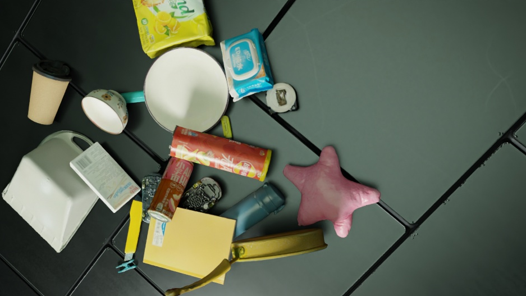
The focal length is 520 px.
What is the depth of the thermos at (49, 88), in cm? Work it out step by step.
Opposite edges: (52, 60), (45, 124)
Actual size across the view: about 15.6 cm
Size in pixels = sqrt((52 - 45)^2 + (124 - 60)^2) = 64 px
Depth = focal length * actual size / size in pixels = 520 * 15.6 / 64 = 126.8 cm
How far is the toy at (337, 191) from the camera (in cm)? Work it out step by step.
Opposite edges: (284, 168), (349, 231)
Actual size across the view: about 19.2 cm
Size in pixels = sqrt((349 - 284)^2 + (231 - 168)^2) = 91 px
Depth = focal length * actual size / size in pixels = 520 * 19.2 / 91 = 109.7 cm
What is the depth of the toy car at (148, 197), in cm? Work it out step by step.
Opposite edges: (156, 173), (143, 221)
Actual size across the view: about 11.7 cm
Size in pixels = sqrt((156 - 143)^2 + (221 - 173)^2) = 50 px
Depth = focal length * actual size / size in pixels = 520 * 11.7 / 50 = 121.7 cm
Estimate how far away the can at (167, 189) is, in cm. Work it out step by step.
Opposite edges: (183, 159), (157, 220)
Actual size across the view: about 14.7 cm
Size in pixels = sqrt((183 - 157)^2 + (220 - 159)^2) = 66 px
Depth = focal length * actual size / size in pixels = 520 * 14.7 / 66 = 115.8 cm
